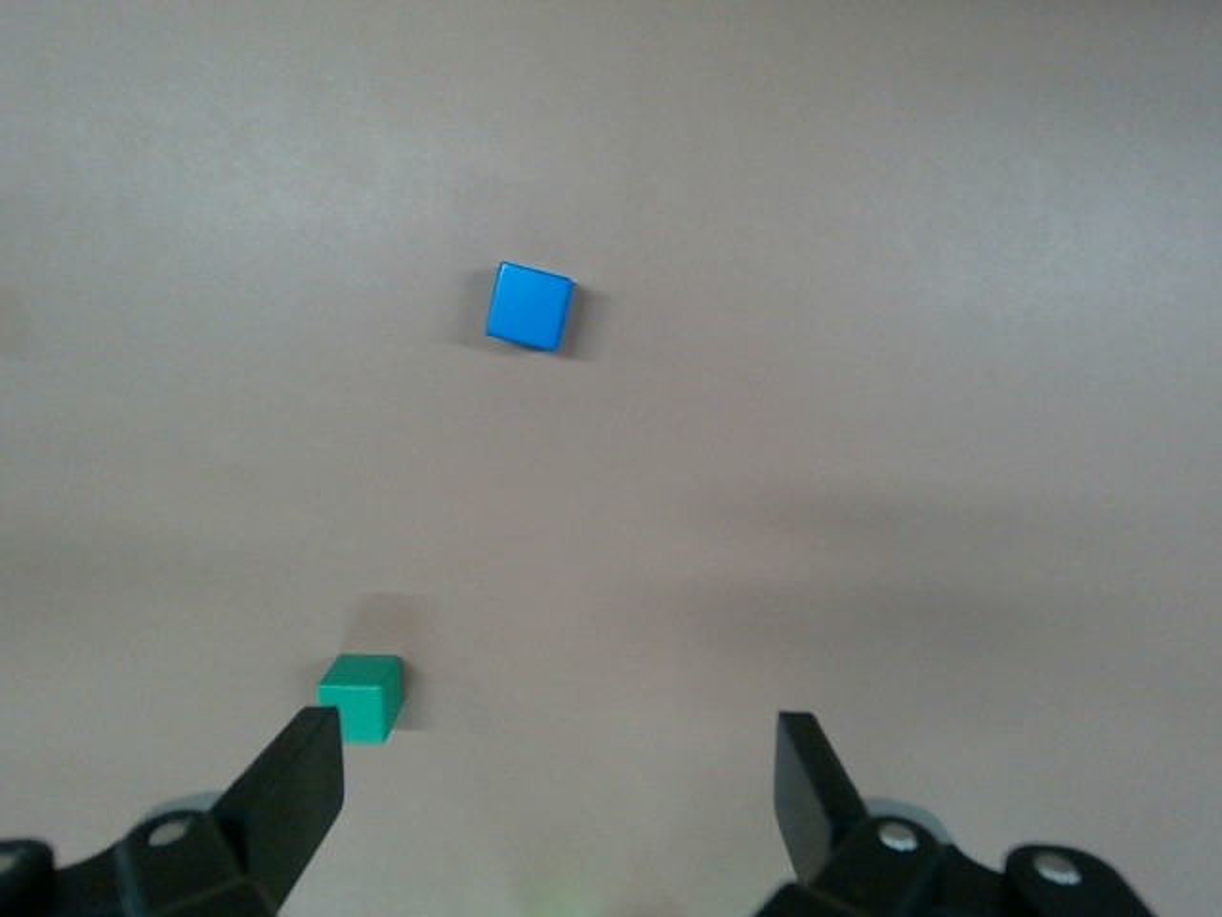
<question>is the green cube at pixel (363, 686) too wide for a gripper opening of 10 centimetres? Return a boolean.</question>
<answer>false</answer>
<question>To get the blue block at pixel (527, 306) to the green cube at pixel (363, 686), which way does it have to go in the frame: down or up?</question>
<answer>down</answer>
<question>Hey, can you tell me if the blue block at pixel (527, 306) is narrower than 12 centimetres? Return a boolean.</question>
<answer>true</answer>
